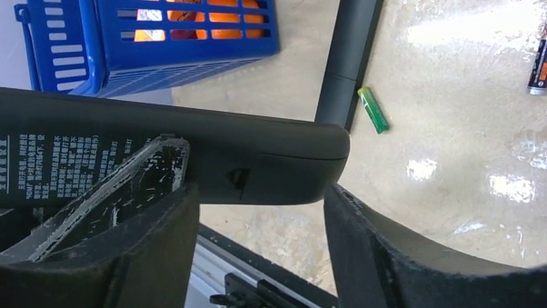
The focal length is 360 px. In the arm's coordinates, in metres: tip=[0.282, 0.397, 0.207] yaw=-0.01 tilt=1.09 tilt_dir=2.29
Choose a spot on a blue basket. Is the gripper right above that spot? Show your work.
Blue basket: at (115, 62)
Where the gripper would land: (321, 177)
Gap right in the picture ≈ -0.160 m
Gap up in the picture ≈ 0.062 m
Picture right, in the arm's axes = (cos(yaw), sin(yaw)) = (cos(-0.01), sin(-0.01)) = (1.000, -0.010)
Picture up, in the arm's axes = (-sin(yaw), cos(yaw)) = (0.010, 1.000)
Move = gap right · picture right + gap up · picture up = -0.160 · (1.000, -0.010) + 0.062 · (0.010, 1.000) = (-0.159, 0.064) m
New position = tip + move = (0.282, 0.397) + (-0.159, 0.064) = (0.123, 0.461) m
Distance to move = √((-0.159)² + 0.064²) = 0.171 m
Lined up (within 0.02 m)? 0.171 ≥ 0.02, so no
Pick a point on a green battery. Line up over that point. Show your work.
Green battery: at (368, 100)
Where the gripper would land: (321, 177)
Gap right in the picture ≈ -0.075 m, ignoring height (the point only appears right of the landing spot because of the viewpoint)
Gap up in the picture ≈ 0.033 m
Picture right, in the arm's axes = (cos(yaw), sin(yaw)) = (cos(-0.01), sin(-0.01)) = (1.000, -0.010)
Picture up, in the arm's axes = (-sin(yaw), cos(yaw)) = (0.010, 1.000)
Move = gap right · picture right + gap up · picture up = -0.075 · (1.000, -0.010) + 0.033 · (0.010, 1.000) = (-0.075, 0.034) m
New position = tip + move = (0.282, 0.397) + (-0.075, 0.034) = (0.207, 0.431) m
Distance to move = √((-0.075)² + 0.034²) = 0.082 m
Lined up before moving (within 0.02 m)? 0.082 ≥ 0.02, so no
